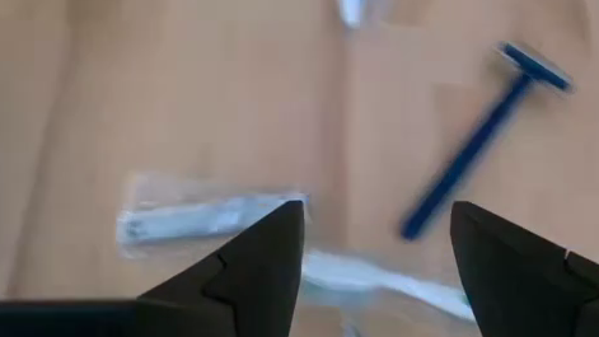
Question: What's the depth of pixel column 117, row 23 in this frame in inches? Answer in JSON.
Answer: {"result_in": 8.3}

Question: What is the distance between the camera and the wrapped toothbrush at column 378, row 285 in inches? Answer in JSON.
Answer: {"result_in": 6.6}

Question: Please give distance of the wrapped tube at column 193, row 218 from pixel column 511, row 97. Report lengths in inches. Answer in JSON.
Answer: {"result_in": 6.5}

Question: How far is the wrapped tube at column 193, row 218 from where the picture was taken in inches? Answer in JSON.
Answer: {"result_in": 7.1}

Question: Is pixel column 70, row 51 less than 20 inches from the camera? Answer in JSON.
Answer: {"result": true}

Question: Estimate how far from the lens pixel column 511, row 97 is. Report lengths in inches. Answer in JSON.
Answer: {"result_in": 7.9}

Question: Note to self: check how much farther pixel column 65, row 243 is from the camera than pixel column 216, row 296. Report lengths in inches. Answer in JSON.
Answer: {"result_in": 4.8}

